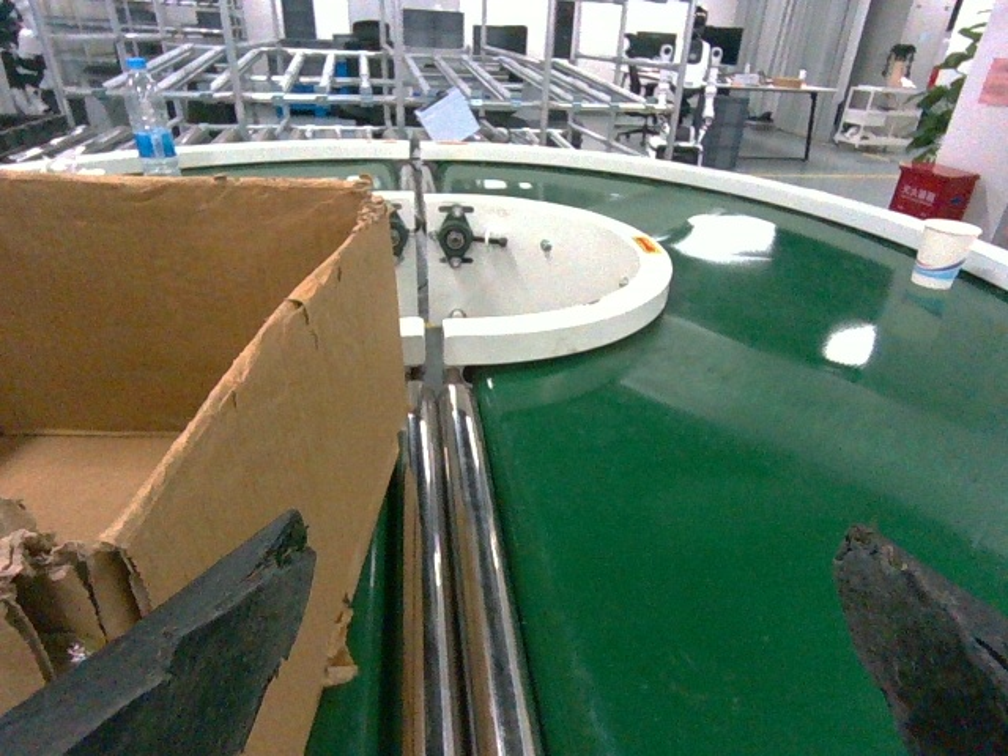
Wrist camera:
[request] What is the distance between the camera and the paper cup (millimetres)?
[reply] 888 mm.
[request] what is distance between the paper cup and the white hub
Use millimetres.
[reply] 576 mm.
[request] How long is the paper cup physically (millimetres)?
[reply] 99 mm.
